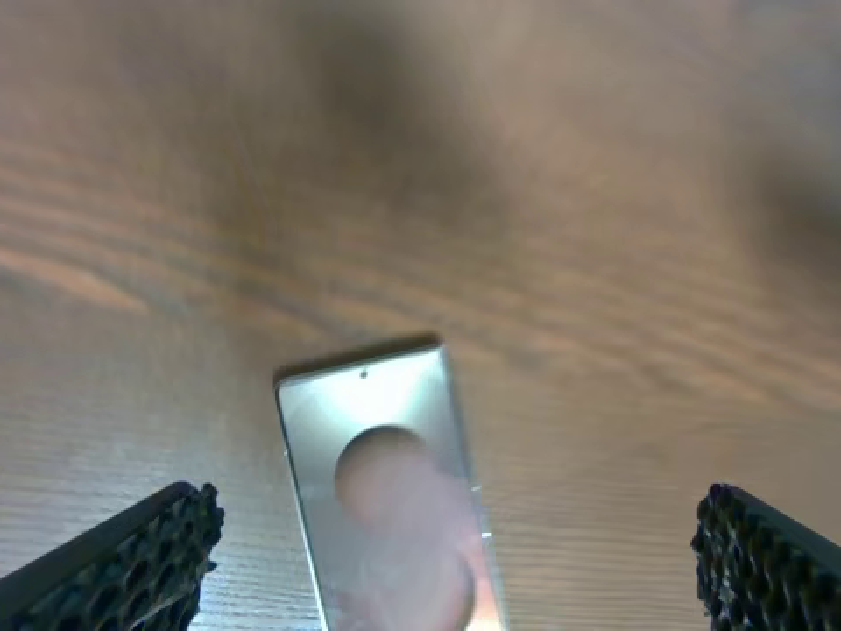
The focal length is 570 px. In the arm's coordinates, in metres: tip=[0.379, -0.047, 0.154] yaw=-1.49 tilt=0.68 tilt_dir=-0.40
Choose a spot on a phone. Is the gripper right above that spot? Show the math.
Phone: pixel (396, 535)
Where the gripper would land: (326, 439)
Offset right in the image ≈ 0.032 m
Offset up in the image ≈ -0.042 m
Image right, in the arm's axes = (cos(yaw), sin(yaw)) = (cos(-1.49), sin(-1.49)) = (0.081, -0.997)
Image up, in the arm's axes = (-sin(yaw), cos(yaw)) = (0.997, 0.081)
Move = offset right × image right + offset up × image up = 0.032 × (0.081, -0.997) + (-0.042) × (0.997, 0.081) = (-0.039, -0.035) m
Target = tip + move = (0.379, -0.047) + (-0.039, -0.035) = (0.340, -0.082) m
Length of the move = √((-0.039)² + (-0.035)²) = 0.052 m
Lined up (within 0.02 m)? 0.052 ≥ 0.02, so no
